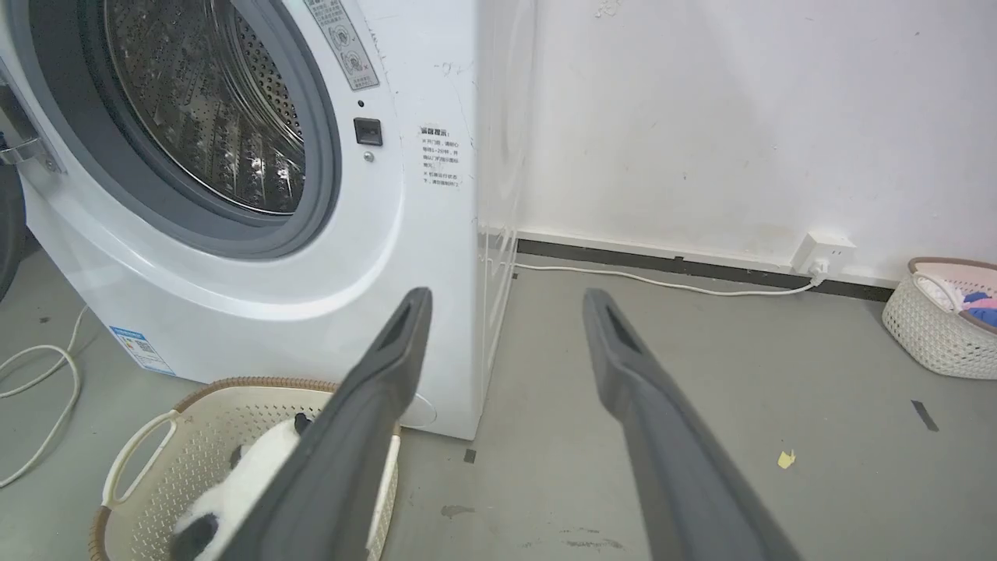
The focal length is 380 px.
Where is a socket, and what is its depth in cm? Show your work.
Location: (826, 246)
Endpoints: (796, 251), (850, 260)
Span in the image = sqrt((850 - 796)^2 + (260 - 251)^2) = 55 px
Actual span: about 11.5 cm
Depth = focal length * actual span / span in the image = 380 * 11.5 / 55 = 79.5 cm
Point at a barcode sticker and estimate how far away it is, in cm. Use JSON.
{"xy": [133, 340], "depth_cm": 58.8}
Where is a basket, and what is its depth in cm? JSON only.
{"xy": [227, 414], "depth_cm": 51.8}
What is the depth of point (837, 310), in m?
0.870
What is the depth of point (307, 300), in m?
0.467
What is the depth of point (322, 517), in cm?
5.4
